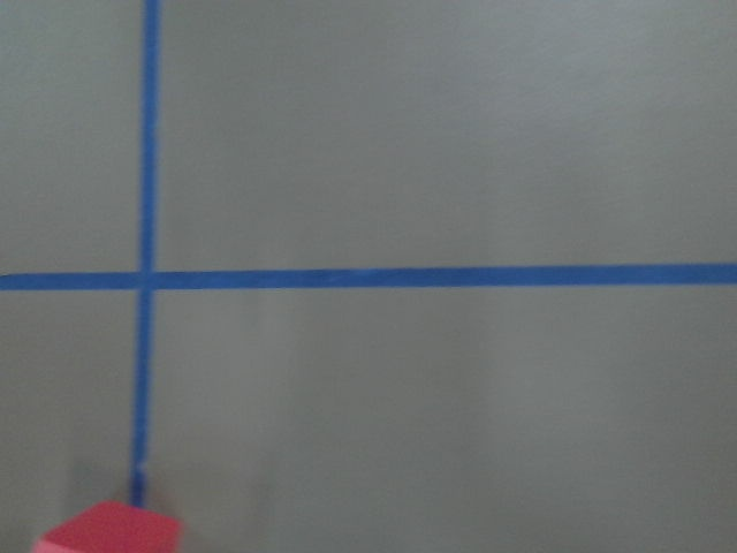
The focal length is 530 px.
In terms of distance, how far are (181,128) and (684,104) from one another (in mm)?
264

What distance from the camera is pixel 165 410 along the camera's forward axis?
0.299 meters

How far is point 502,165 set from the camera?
27.2 centimetres

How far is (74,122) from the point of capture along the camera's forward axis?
31.1 centimetres

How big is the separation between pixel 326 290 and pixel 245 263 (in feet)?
0.158

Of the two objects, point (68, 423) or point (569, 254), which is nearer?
point (569, 254)

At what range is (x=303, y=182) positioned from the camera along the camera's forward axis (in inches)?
11.36

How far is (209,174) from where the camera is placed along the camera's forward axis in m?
0.297

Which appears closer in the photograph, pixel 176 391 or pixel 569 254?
pixel 569 254

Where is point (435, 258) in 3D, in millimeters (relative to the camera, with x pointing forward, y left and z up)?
(277, -35, 8)

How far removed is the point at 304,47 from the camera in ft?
0.951

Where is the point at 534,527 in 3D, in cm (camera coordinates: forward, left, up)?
(26.6, -8.3, -12.7)

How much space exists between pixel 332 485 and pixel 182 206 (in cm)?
17.4

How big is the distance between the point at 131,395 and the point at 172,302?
0.059 metres

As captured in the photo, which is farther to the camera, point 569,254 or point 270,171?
point 270,171

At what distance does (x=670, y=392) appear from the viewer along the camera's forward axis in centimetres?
25.7

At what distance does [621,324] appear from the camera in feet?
0.858

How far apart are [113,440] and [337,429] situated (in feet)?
0.434

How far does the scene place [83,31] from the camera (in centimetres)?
31.1

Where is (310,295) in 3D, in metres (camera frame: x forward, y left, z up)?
(0.287, 0.031, -0.011)

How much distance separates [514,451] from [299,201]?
17.1cm
